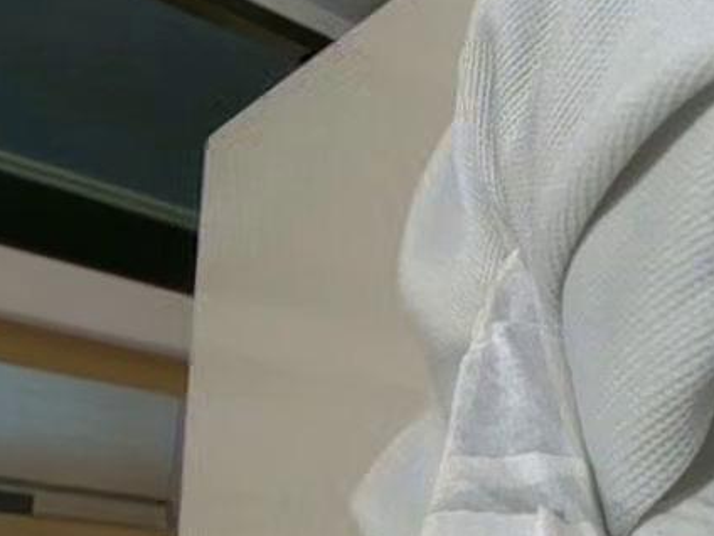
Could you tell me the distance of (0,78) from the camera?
0.619m

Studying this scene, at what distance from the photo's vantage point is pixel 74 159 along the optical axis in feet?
2.288

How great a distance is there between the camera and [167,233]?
755 mm

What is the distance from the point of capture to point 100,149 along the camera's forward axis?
68.9 cm

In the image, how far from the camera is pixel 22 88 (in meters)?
0.630

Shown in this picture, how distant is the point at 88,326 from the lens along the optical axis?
34.89 inches

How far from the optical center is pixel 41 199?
694mm

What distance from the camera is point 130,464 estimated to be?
72.74 inches
